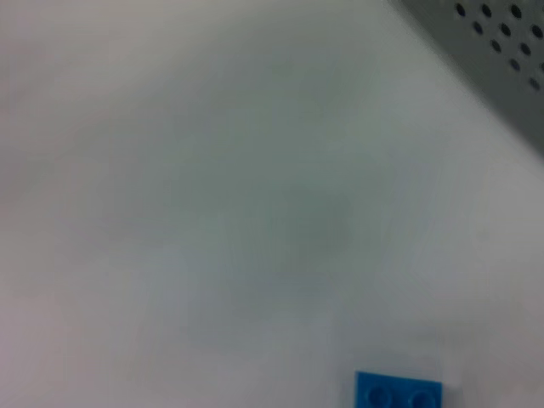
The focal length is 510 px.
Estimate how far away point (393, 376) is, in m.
0.201
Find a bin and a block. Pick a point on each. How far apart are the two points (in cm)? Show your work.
Bin: pixel (498, 47), depth ≈ 19.3 cm
Block: pixel (399, 393), depth ≈ 19.7 cm
Gap in the image plane ≈ 13.5 cm
Depth gap = 19.7 - 19.3 = 0.4 cm
Straight-line distance = √(gap in the image plane² + depth gap²) = √(13.5² + 0.4²) = 13.5 cm
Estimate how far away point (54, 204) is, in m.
0.237
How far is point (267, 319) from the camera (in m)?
0.215
